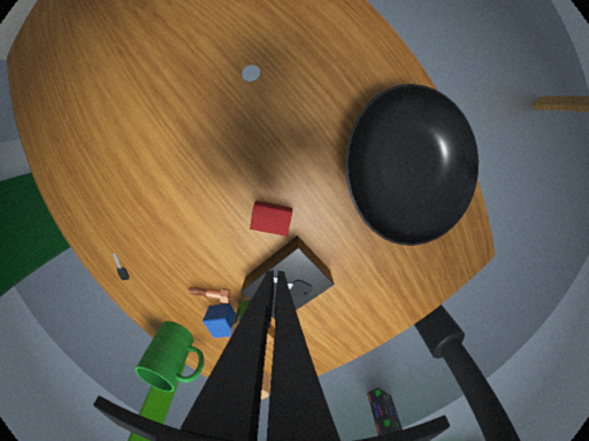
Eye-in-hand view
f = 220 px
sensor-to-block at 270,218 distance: 246 mm
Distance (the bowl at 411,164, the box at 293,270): 195 mm
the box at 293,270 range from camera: 249 mm
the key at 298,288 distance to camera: 253 mm
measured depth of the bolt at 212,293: 287 mm
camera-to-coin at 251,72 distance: 209 mm
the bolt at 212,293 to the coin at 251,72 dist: 292 mm
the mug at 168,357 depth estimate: 257 mm
